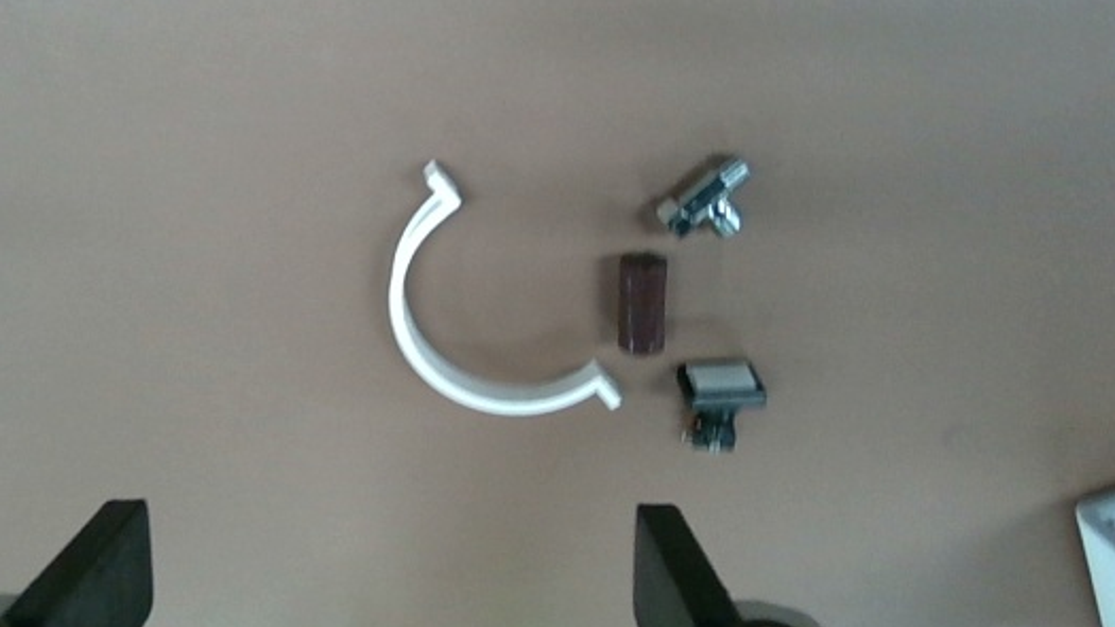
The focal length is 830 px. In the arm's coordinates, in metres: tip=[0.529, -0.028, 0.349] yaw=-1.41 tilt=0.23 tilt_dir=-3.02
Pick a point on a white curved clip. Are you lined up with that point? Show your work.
White curved clip: at (440, 370)
Spot straight below the gripper: (431, 163)
Gap right in the image ≈ 0.003 m
Gap up in the image ≈ -0.138 m
Image right, in the arm's axes = (cos(yaw), sin(yaw)) = (cos(-1.41), sin(-1.41)) = (0.160, -0.987)
Image up, in the arm's axes = (-sin(yaw), cos(yaw)) = (0.987, 0.160)
Move = gap right × image right + gap up × image up = 0.003 × (0.160, -0.987) + (-0.138) × (0.987, 0.160) = (-0.136, -0.025) m
Target = tip + move = (0.529, -0.028) + (-0.136, -0.025) = (0.393, -0.053) m
Length of the move = √((-0.136)² + (-0.025)²) = 0.138 m
Lined up (within 0.02 m)? 0.138 ≥ 0.02, so no
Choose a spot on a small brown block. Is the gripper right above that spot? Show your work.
Small brown block: at (640, 300)
Spot straight below the gripper: (431, 163)
Gap right in the image ≈ 0.128 m
Gap up in the image ≈ -0.087 m
Image right, in the arm's axes = (cos(yaw), sin(yaw)) = (cos(-1.41), sin(-1.41)) = (0.160, -0.987)
Image up, in the arm's axes = (-sin(yaw), cos(yaw)) = (0.987, 0.160)
Move = gap right × image right + gap up × image up = 0.128 × (0.160, -0.987) + (-0.087) × (0.987, 0.160) = (-0.065, -0.140) m
Target = tip + move = (0.529, -0.028) + (-0.065, -0.140) = (0.464, -0.168) m
Length of the move = √((-0.065)² + (-0.140)²) = 0.154 m
Lined up (within 0.02 m)? 0.154 ≥ 0.02, so no
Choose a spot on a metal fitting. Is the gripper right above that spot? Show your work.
Metal fitting: at (706, 196)
Spot straight below the gripper: (431, 163)
Gap right in the image ≈ 0.164 m
Gap up in the image ≈ -0.021 m
Image right, in the arm's axes = (cos(yaw), sin(yaw)) = (cos(-1.41), sin(-1.41)) = (0.160, -0.987)
Image up, in the arm's axes = (-sin(yaw), cos(yaw)) = (0.987, 0.160)
Move = gap right × image right + gap up × image up = 0.164 × (0.160, -0.987) + (-0.021) × (0.987, 0.160) = (0.006, -0.165) m
Target = tip + move = (0.529, -0.028) + (0.006, -0.165) = (0.535, -0.193) m
Length of the move = √(0.006² + (-0.165)²) = 0.165 m
Lined up (within 0.02 m)? 0.165 ≥ 0.02, so no
